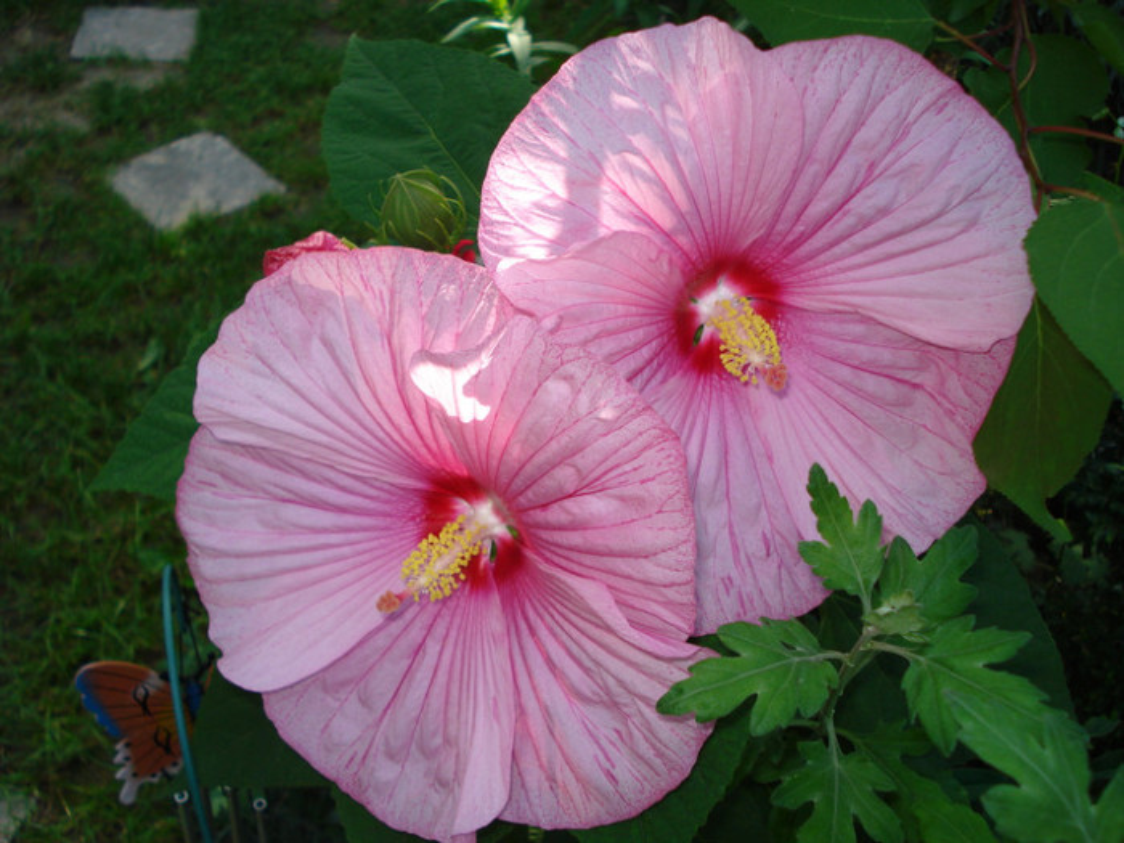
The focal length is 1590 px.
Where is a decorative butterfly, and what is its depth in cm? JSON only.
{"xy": [150, 702], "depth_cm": 88.0}
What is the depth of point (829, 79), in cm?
57.5
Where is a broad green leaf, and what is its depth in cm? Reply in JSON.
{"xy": [1042, 418], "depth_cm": 65.1}
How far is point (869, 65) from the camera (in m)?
0.57
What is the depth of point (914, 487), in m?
0.61
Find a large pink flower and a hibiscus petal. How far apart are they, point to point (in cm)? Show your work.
Large pink flower: pixel (774, 275), depth ≈ 63.8 cm
Hibiscus petal: pixel (646, 148), depth ≈ 57.5 cm
Gap across the image ≈ 6.8 cm
Depth gap = 63.8 − 57.5 = 6.3 cm
Distance = √(gap across the image² + depth gap²) = √(6.8² + 6.3²) = 9.3 cm
